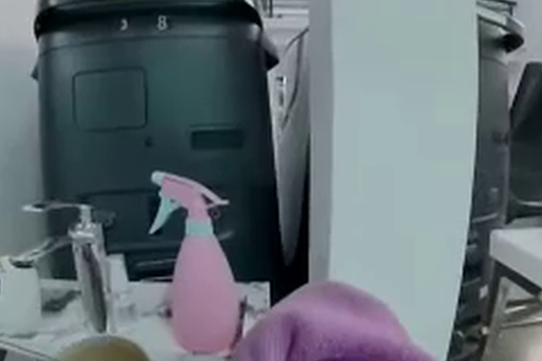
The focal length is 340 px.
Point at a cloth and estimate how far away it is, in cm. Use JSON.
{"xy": [332, 337], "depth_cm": 10.5}
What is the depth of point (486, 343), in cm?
72.0
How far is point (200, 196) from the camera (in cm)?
37.6
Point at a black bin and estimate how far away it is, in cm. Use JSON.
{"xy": [150, 71], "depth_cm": 65.7}
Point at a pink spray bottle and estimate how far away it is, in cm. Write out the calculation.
Pixel: (205, 296)
Edge pixels: (182, 177), (207, 352)
Size in the image = √((207 - 182)² + (352 - 177)²) = 177 px
True size ≈ 20.5 cm
Depth = focal length × true size / size in the image = 340 × 20.5 / 177 = 39.4 cm
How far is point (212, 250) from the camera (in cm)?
38.2
